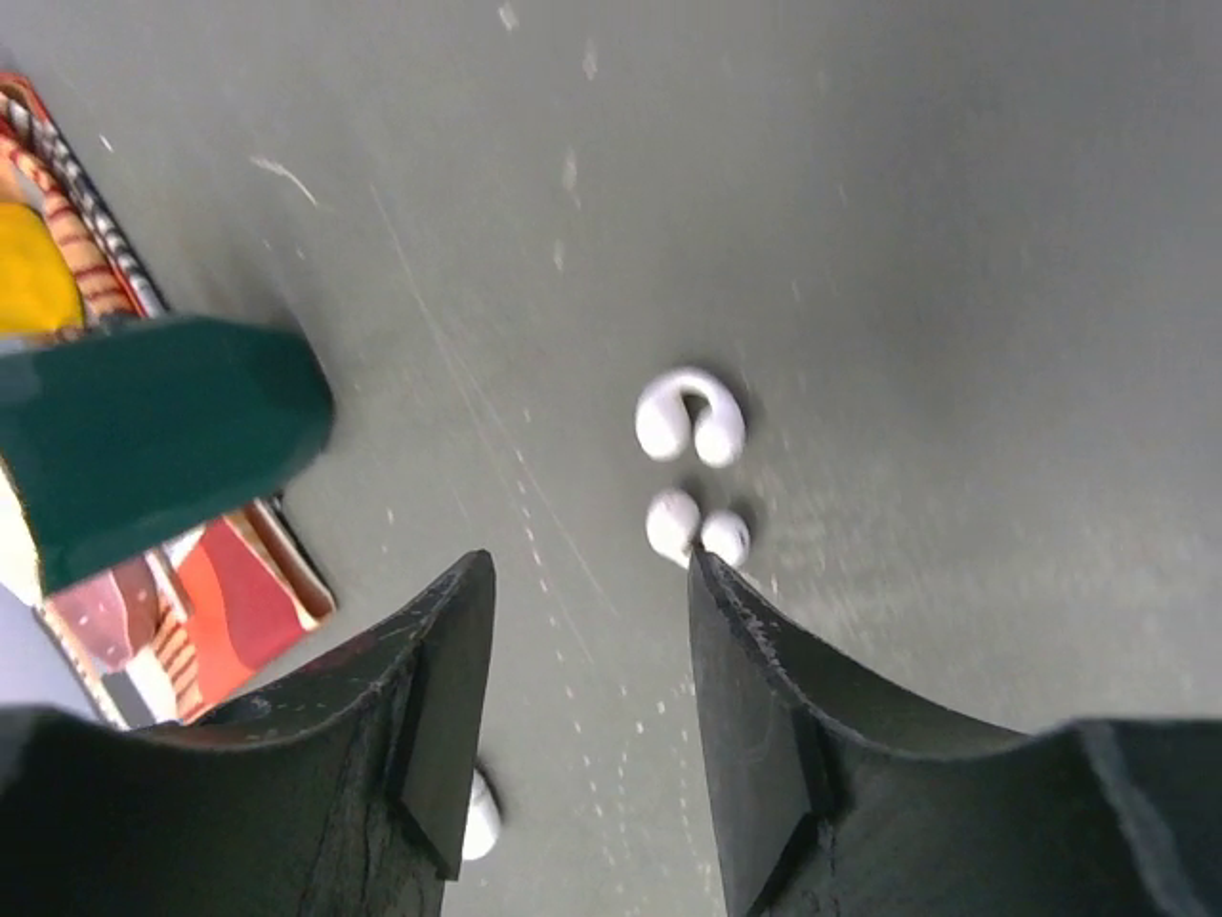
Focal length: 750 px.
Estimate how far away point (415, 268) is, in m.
0.244
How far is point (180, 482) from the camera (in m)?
0.248
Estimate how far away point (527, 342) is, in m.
0.226
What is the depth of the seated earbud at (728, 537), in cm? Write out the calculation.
Physical size ≈ 1.3 cm
Edge pixels: (705, 526), (750, 548)
Apparent size = √((750 − 705)² + (548 − 526)²) = 50 px
Depth = focal length × physical size / apparent size = 750 × 1.3 / 50 = 19.5 cm
